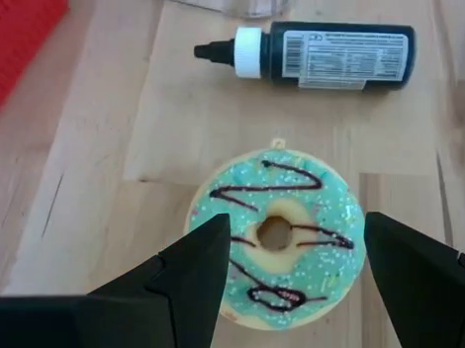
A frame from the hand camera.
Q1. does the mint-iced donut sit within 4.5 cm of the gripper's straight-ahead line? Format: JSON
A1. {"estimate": true}

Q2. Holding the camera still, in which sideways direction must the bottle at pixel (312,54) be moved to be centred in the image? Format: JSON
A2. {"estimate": "left"}

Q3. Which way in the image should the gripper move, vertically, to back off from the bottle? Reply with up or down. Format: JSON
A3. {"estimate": "down"}

